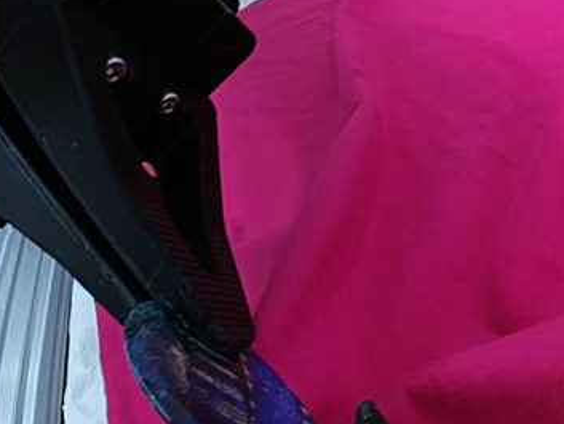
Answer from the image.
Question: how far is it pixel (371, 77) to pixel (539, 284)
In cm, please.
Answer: Just about 15.1 cm.

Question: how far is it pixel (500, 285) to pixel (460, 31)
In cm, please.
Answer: Just about 16.4 cm.

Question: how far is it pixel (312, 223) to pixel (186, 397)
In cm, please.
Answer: Just about 14.9 cm.

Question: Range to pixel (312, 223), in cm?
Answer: 22.3 cm, roughly.

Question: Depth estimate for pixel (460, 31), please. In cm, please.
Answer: Estimated at 27.6 cm.

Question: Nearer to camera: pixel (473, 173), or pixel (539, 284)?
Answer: Pixel (539, 284) is nearer the lens.

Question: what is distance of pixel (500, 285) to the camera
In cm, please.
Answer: The depth is 17.1 cm.

